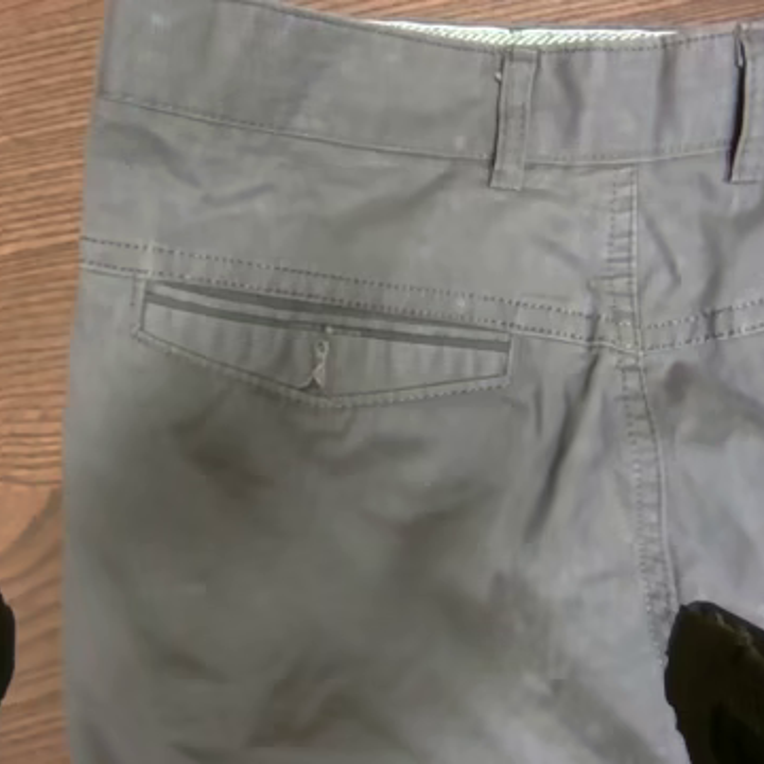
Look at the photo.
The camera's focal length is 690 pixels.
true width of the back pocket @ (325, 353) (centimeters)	4
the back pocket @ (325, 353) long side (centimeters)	14
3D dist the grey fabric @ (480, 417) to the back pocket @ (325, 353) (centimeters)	6
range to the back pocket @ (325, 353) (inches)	10
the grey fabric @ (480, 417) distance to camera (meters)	0.25
